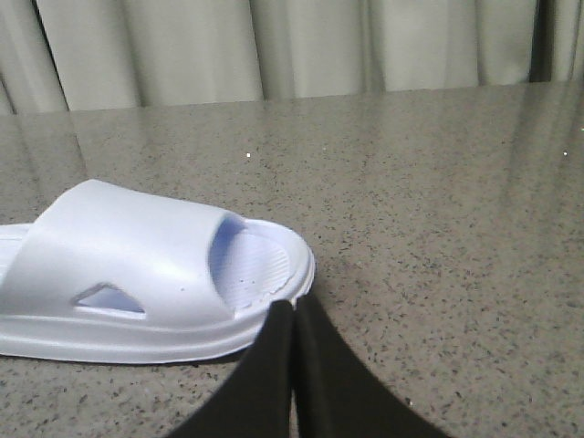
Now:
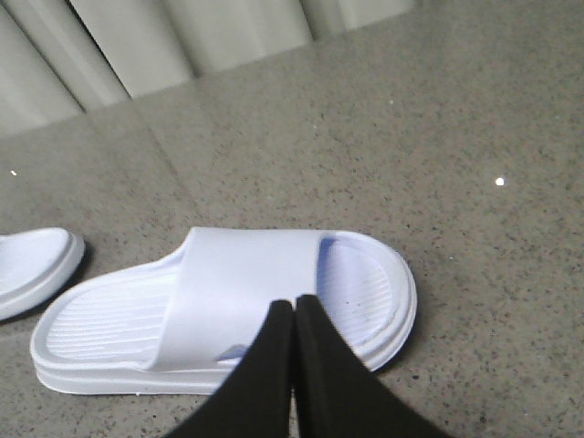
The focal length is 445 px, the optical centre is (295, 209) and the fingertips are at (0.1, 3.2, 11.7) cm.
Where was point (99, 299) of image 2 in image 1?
out of view
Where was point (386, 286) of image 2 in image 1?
[285, 265]
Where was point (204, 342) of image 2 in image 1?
[63, 273]
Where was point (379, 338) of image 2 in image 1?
[265, 303]
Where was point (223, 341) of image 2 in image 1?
[86, 277]
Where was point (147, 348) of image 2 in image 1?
out of view
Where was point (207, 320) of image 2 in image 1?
[74, 250]
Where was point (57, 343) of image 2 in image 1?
out of view
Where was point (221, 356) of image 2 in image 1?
[81, 297]
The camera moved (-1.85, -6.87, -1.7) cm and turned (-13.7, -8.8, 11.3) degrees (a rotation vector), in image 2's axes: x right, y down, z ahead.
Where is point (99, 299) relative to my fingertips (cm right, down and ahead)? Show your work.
Match in image 1: out of view, so can't triangulate
Depth by eye ≈ 30.4 cm
Right of the camera ≈ -13.2 cm
Down from the camera ≈ 6.1 cm
Offset = (right, down, depth) - fingertips = (-13.2, 6.1, 30.4) - (0.1, 3.2, 11.7) = (-13.3, 2.9, 18.7) cm
Would the fingertips close on that exact spot? no
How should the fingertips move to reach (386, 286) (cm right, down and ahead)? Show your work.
Match in image 1: (285, 265)
Lens distortion: small
With the camera's turn undone = (285, 265) rotated by (13.7, 8.8, -11.3) degrees = (354, 153)
Disparity in y = 153 - 286 = -133 px
Pixels from centre = 153 - 209 = -56 px
Depth = (focal length * move down - pixels from centre * move ahead) / disparity = (445 * (-6.87) - (-56) * (-1.7)) / (-133) = (-3057.15 - 95.2) / (-133) = -3152.35 / (-133) = 23.7 cm
Right of the camera = (x - centre x) * depth / focal length = (386 - 295) * 23.7 / 445 = 4.8 cm
Down from the camera = (y - centre y) * depth / focal length = (286 - 209) * 23.7 / 445 = 4.1 cm
Offset = (right, down, depth) - fingertips = (4.8, 4.1, 23.7) - (0.1, 3.2, 11.7) = (4.7, 0.9, 12.0) cm
Would the fingertips close on that exact spot? no
